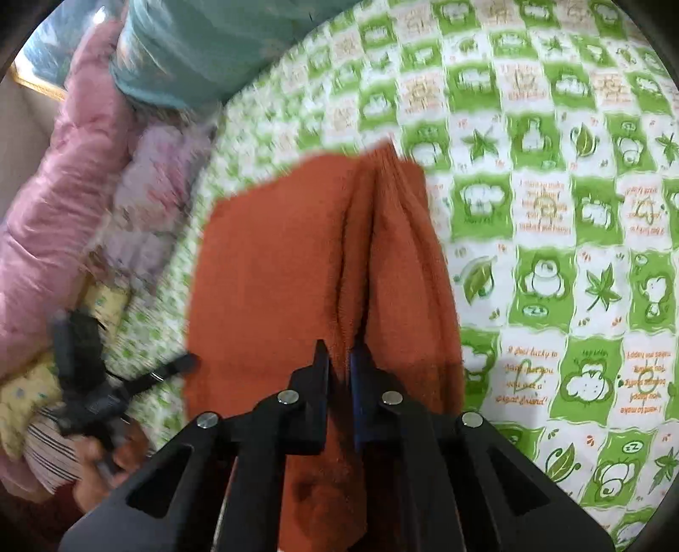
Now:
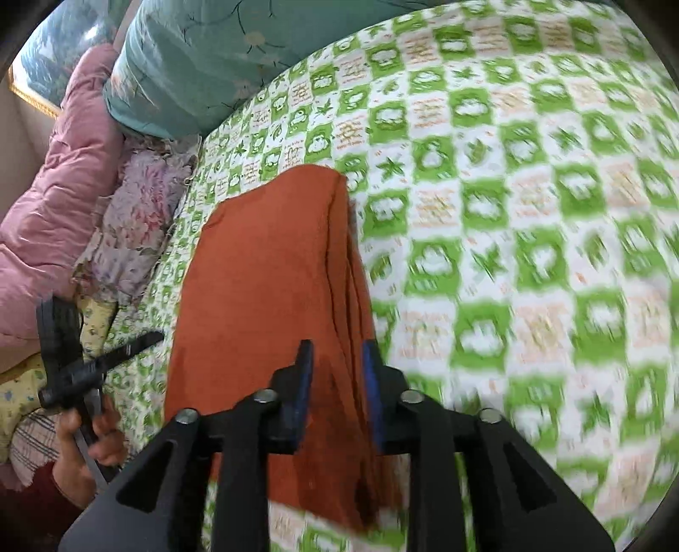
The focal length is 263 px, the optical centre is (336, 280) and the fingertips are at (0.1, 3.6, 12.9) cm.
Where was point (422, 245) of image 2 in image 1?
[531, 255]
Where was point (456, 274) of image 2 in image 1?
[569, 298]
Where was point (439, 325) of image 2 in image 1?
[545, 363]
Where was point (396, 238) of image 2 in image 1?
[498, 242]
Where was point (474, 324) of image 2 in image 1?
[583, 365]
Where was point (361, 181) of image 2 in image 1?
[440, 158]
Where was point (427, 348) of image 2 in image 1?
[530, 390]
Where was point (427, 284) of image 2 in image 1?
[537, 308]
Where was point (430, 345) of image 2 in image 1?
[533, 386]
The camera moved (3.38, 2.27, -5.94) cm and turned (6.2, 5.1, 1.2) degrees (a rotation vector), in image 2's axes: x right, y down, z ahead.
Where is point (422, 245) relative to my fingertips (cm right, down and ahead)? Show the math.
Same point in image 1: (531, 255)
Lens distortion: too large to triangulate
Depth by eye: about 18.5 cm
Right of the camera: about 6.3 cm
Down from the camera: about -2.6 cm
Offset = (right, down, depth) - fingertips = (6.3, -2.6, 18.5) - (0.1, 3.6, 12.9) = (6.2, -6.2, 5.6) cm
Would the fingertips close on that exact spot? no
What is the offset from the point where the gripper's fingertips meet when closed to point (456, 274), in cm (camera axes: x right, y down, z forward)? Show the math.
Same point in image 1: (569, 298)
Lens distortion: too large to triangulate
Depth by eye: about 16.7 cm
Right of the camera: about 8.2 cm
Down from the camera: about -0.4 cm
Offset = (right, down, depth) - fingertips = (8.2, -0.4, 16.7) - (0.1, 3.6, 12.9) = (8.1, -4.0, 3.8) cm
Would the fingertips close on that exact spot? no
